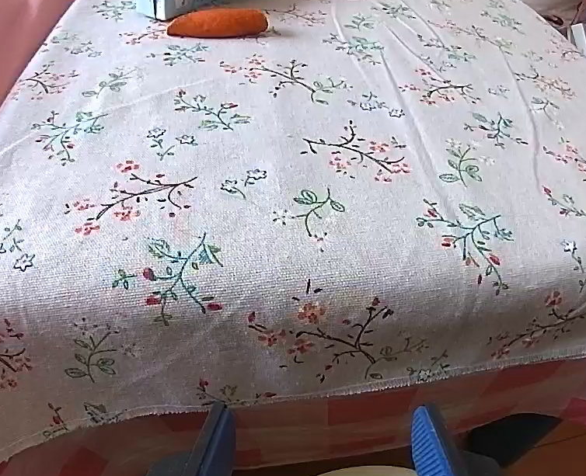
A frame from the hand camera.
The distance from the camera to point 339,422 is 12.4 inches.
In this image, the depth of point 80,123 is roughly 9.7 inches.
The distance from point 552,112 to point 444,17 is 6.8 inches.
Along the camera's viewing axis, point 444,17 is 16.3 inches out.
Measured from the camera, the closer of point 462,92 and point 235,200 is point 235,200.
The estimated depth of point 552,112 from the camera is 11.8 inches.
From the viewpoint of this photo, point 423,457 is 3.9 inches away.
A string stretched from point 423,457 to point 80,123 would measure 9.5 inches.
